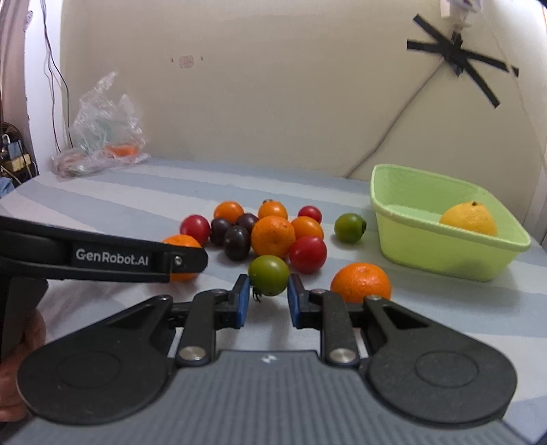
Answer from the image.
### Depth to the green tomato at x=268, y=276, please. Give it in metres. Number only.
0.136

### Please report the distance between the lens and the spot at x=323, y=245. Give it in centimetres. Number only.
19.8

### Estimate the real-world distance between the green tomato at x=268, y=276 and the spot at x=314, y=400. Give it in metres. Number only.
0.095

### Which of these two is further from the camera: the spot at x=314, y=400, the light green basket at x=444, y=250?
light green basket at x=444, y=250

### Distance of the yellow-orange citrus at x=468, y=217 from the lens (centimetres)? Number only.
17.5

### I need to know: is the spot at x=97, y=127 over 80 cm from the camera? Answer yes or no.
No

